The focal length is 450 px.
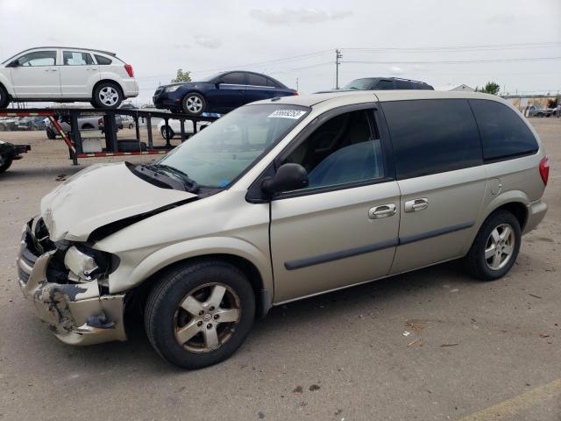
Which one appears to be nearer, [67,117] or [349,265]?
[349,265]

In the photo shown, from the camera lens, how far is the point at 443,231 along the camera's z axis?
3672 mm

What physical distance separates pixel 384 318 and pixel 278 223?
1288 millimetres

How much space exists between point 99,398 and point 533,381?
8.42ft

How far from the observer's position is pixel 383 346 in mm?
3131

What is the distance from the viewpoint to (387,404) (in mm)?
2539

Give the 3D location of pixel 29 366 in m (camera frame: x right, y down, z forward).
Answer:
(-1.60, 0.99, 2.88)

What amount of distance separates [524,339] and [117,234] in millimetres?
2847

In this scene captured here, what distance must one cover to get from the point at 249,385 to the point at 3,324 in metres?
2.01

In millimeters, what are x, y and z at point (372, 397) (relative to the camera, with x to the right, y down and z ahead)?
(529, 1071, 2596)

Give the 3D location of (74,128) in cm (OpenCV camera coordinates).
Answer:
(-473, -189, 1045)

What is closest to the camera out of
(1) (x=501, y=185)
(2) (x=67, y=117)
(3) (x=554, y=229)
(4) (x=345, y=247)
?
(4) (x=345, y=247)

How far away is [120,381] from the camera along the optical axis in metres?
2.76

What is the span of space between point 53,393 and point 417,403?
82.2 inches

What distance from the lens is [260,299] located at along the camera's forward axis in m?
3.05

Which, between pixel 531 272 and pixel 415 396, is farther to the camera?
pixel 531 272

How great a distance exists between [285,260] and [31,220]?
206 centimetres

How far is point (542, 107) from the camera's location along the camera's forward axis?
6034 cm

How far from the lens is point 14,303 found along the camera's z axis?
373cm

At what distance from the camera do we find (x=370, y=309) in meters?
3.70

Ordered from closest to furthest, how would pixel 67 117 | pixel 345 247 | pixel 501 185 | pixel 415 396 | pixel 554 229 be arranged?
1. pixel 415 396
2. pixel 345 247
3. pixel 501 185
4. pixel 554 229
5. pixel 67 117

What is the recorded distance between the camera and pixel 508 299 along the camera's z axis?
389 centimetres
